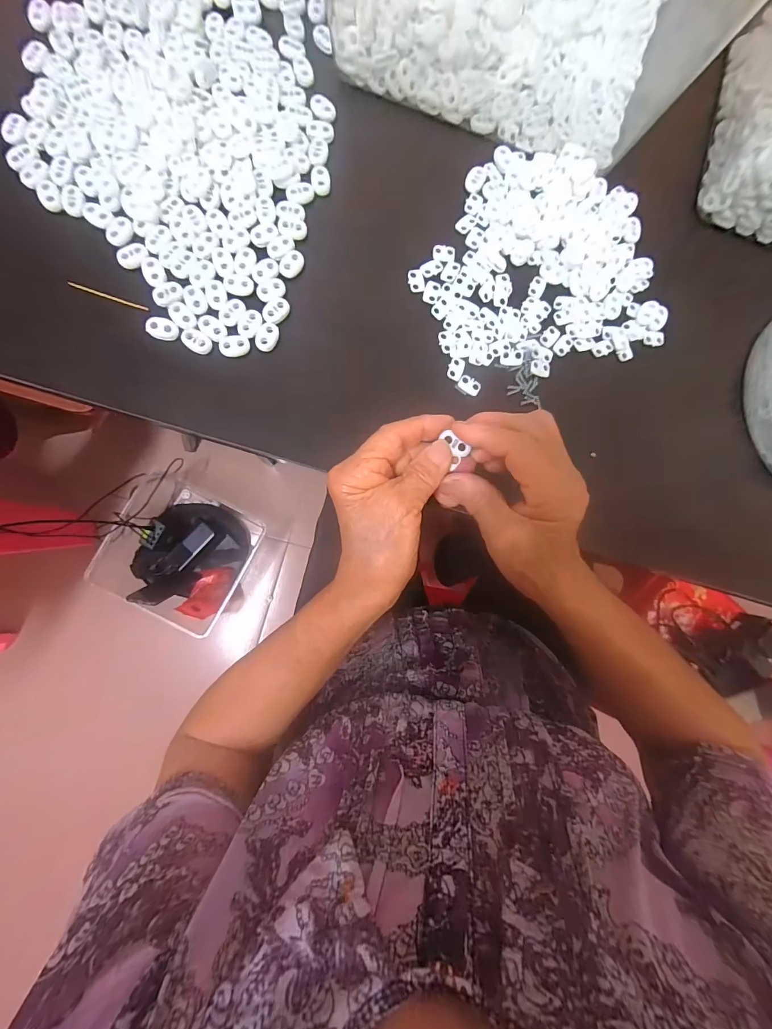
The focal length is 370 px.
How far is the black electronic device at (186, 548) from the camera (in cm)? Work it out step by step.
Opposite edges: (165, 572), (210, 527)
Physical span ≈ 16.1 cm
Apparent span = √((210 - 165)² + (572 - 527)²) = 64 px
Distance from the camera = focal length · physical span / apparent span = 370 · 16.1 / 64 = 93.1 cm
